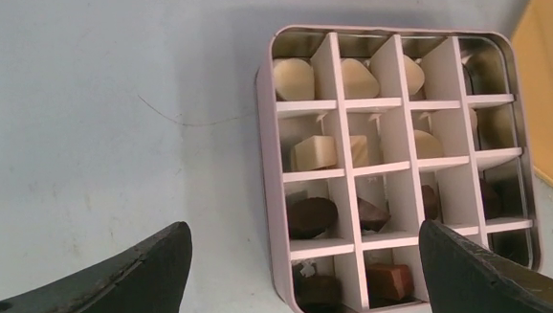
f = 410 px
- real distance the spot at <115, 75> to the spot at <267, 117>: 11.0 centimetres
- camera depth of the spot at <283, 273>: 24.9 centimetres
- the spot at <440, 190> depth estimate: 29.8 centimetres
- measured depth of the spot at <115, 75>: 29.1 centimetres
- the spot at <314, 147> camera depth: 26.3 centimetres
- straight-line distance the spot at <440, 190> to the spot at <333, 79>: 11.9 centimetres
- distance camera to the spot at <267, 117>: 26.9 centimetres
